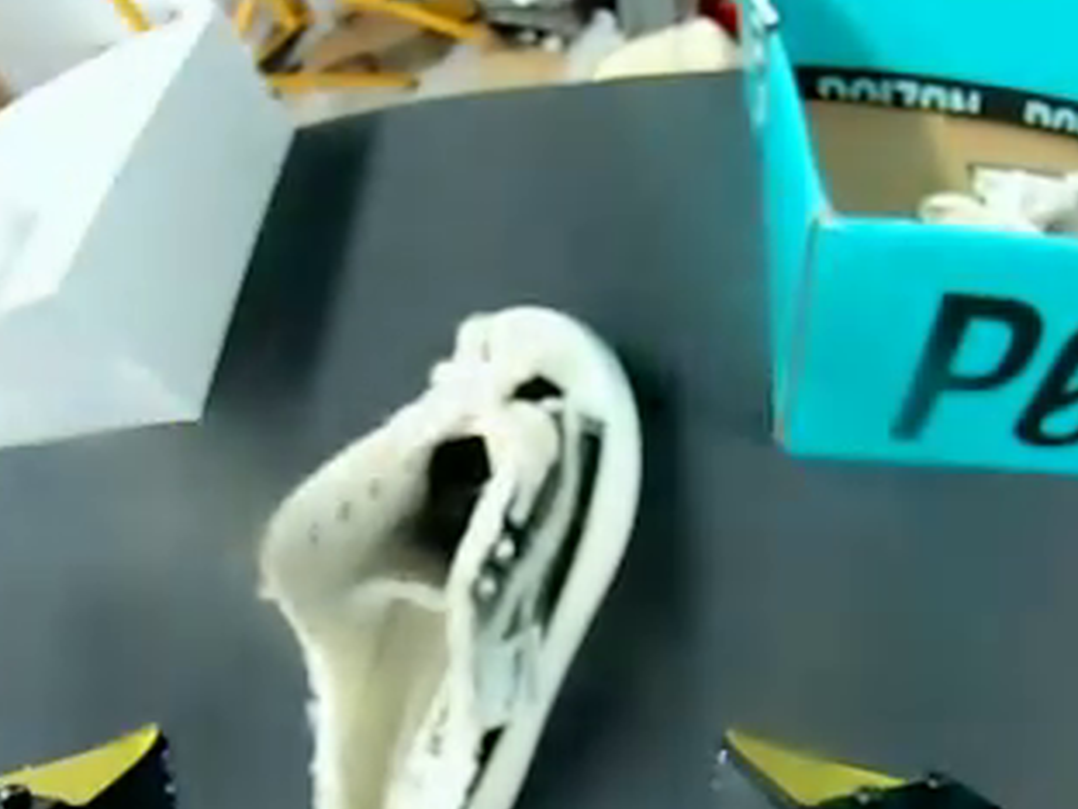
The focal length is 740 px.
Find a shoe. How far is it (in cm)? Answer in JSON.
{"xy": [464, 558], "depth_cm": 24.0}
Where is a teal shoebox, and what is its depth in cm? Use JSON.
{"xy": [1069, 330], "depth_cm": 18.3}
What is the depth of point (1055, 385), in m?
0.212
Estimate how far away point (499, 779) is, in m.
0.279
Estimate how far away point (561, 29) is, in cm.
140.9
